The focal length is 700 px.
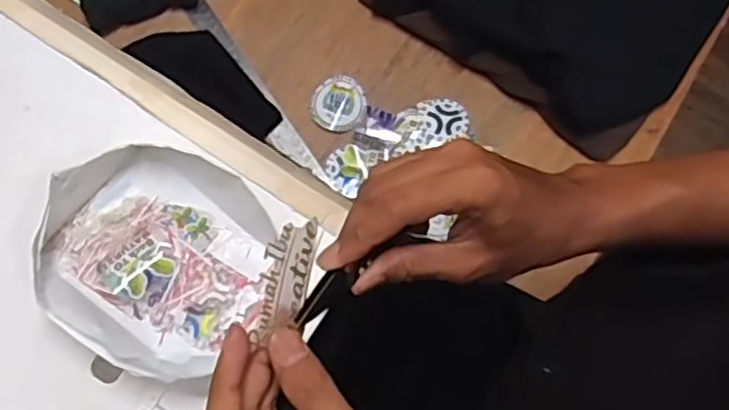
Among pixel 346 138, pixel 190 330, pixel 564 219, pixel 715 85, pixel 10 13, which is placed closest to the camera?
pixel 564 219

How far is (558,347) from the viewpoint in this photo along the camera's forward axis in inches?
19.65

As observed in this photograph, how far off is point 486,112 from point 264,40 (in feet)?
0.861

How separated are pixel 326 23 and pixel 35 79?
32.7cm

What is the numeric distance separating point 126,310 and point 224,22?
377 millimetres

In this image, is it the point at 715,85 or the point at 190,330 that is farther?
the point at 715,85

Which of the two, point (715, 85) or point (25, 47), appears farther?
point (715, 85)

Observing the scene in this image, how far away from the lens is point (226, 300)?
555mm

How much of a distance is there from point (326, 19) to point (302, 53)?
0.050 m

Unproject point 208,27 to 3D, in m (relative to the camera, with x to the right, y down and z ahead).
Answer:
(-0.174, -0.198, 0.780)

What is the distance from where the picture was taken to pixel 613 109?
0.780 metres

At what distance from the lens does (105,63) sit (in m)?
0.599

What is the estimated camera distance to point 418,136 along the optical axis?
770mm

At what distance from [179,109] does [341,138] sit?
21.7cm

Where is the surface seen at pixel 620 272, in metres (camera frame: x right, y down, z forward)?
(0.175, 0.046, 0.477)

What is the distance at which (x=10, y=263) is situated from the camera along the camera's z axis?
22.16 inches

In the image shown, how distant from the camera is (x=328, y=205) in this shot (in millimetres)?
586

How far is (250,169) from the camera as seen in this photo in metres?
0.586

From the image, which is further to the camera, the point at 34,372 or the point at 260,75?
the point at 260,75

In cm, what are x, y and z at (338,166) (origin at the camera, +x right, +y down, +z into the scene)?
(-2.8, -4.2, 76.1)

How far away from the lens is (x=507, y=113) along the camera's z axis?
78.2 centimetres

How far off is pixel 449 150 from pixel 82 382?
0.362 m

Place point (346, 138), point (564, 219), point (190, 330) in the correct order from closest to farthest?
point (564, 219) < point (190, 330) < point (346, 138)
